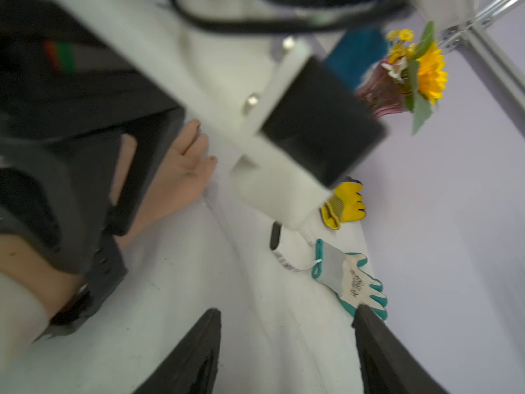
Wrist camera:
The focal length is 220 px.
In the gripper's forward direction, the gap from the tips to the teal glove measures 230 mm.
